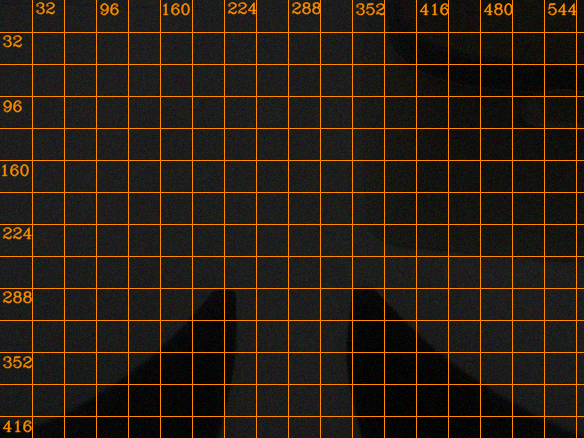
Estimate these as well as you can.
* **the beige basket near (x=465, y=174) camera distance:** 0.332 m
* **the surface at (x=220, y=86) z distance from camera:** 0.524 m
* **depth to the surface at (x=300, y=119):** 0.500 m
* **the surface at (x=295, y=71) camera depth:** 0.541 m
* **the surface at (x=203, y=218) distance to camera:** 0.424 m
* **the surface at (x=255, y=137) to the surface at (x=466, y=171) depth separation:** 0.153 m
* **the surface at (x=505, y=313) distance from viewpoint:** 0.385 m
